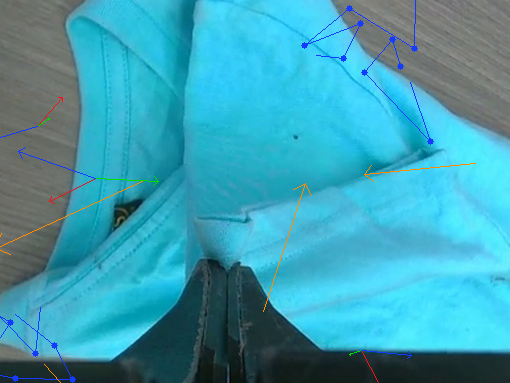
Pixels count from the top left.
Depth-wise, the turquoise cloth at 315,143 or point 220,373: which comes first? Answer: point 220,373
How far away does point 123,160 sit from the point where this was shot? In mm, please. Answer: 233
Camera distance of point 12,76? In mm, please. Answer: 215
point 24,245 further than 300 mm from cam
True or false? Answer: False
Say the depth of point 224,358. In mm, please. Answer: 82
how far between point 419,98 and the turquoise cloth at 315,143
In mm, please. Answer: 67
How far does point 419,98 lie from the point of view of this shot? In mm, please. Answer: 285
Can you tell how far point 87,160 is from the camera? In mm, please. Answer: 228
